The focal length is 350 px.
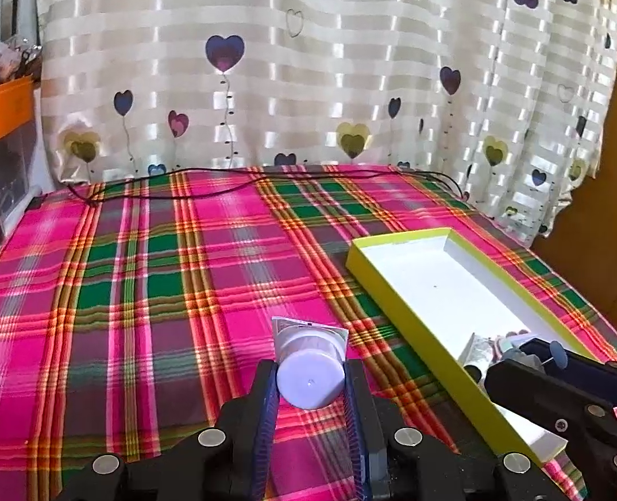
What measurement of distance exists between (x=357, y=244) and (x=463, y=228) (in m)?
0.236

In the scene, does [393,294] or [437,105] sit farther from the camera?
[437,105]

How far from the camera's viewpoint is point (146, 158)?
58.7 cm

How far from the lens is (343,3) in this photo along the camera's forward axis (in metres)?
0.545

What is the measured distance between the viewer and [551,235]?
1.006 metres

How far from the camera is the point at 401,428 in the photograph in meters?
0.079

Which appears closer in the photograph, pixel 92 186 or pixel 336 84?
pixel 92 186

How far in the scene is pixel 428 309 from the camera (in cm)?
33.7

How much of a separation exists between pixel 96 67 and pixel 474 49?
72.6 centimetres

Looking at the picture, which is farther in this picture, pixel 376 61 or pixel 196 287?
pixel 376 61

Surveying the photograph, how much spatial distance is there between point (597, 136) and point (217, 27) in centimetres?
104.2

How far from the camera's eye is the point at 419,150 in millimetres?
785

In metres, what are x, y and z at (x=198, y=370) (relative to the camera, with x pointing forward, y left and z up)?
(0.253, 0.085, -0.091)

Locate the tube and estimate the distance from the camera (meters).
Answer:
(309, 369), 0.109 meters

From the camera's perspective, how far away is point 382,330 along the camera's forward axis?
31.0 cm

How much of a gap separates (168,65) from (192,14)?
0.320 feet

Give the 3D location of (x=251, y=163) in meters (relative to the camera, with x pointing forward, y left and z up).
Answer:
(0.642, 0.105, 0.162)

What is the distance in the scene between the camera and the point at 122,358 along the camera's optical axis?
0.250 meters
